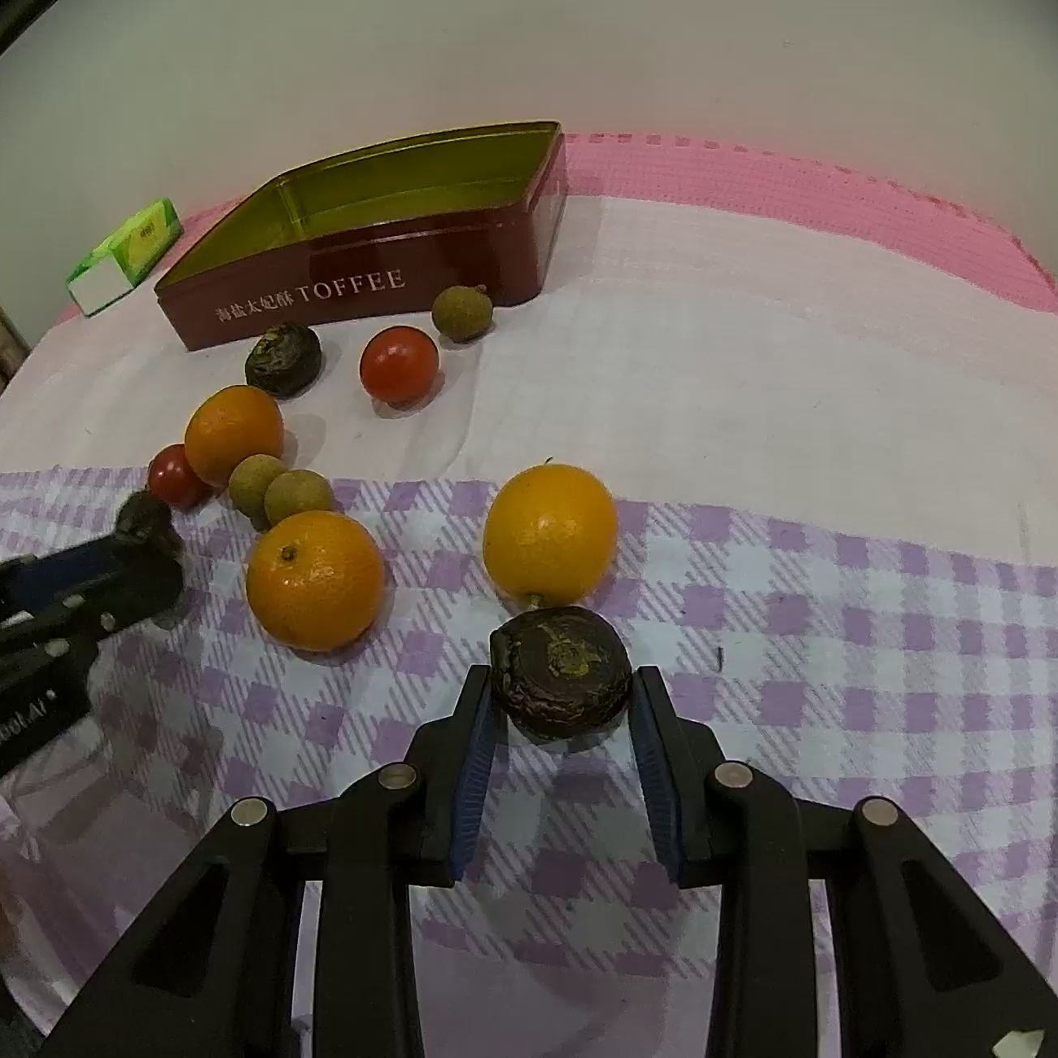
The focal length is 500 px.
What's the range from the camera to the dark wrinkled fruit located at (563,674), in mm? approx. 108 millimetres
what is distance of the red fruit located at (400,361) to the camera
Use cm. approx. 17 centimetres
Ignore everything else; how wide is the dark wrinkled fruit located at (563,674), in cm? approx. 3 centimetres
